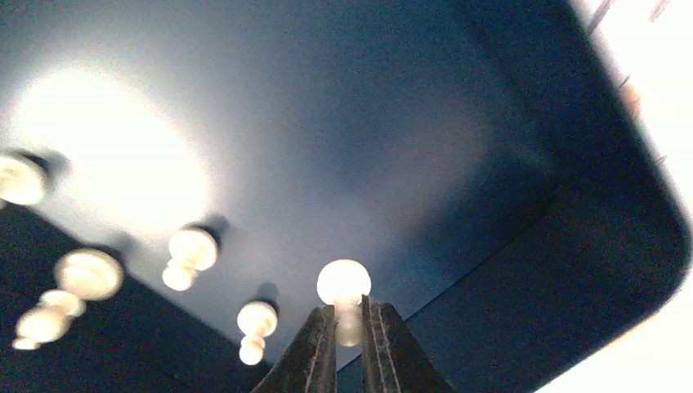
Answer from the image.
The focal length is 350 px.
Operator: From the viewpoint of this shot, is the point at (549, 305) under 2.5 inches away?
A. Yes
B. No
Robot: B.
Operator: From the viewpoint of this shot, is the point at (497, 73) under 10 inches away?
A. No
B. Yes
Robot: B.
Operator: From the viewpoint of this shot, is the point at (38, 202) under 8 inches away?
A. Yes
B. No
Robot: A.
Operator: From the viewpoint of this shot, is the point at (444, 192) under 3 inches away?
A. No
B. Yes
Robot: A.
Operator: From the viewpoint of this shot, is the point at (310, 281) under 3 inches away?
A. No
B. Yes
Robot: A.
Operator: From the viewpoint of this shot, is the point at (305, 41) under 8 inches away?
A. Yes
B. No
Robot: A.
